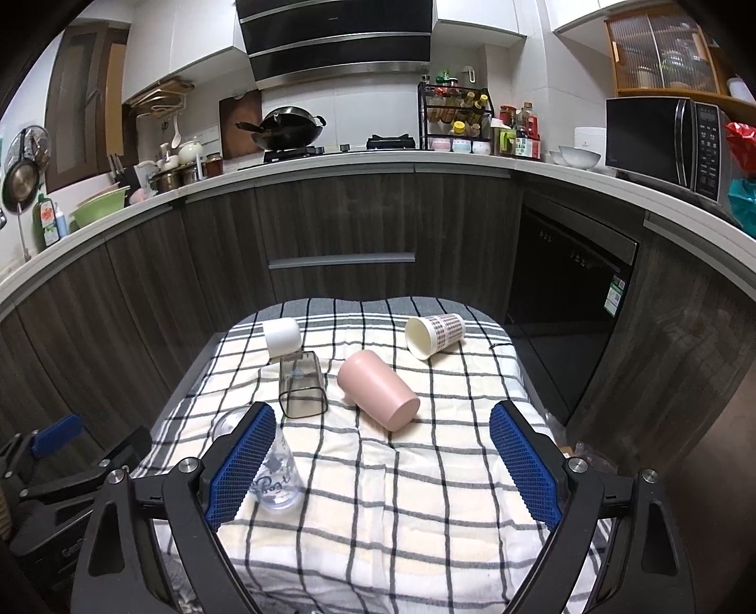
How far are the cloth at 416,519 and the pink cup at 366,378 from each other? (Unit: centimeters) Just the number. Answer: 19.3
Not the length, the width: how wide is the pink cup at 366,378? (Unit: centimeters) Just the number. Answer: 6.8
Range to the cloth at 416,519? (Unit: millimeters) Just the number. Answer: 267
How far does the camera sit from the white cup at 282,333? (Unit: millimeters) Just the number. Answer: 494
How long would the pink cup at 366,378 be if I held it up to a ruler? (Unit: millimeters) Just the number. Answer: 120
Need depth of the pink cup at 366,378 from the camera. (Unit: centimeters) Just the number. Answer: 38.3
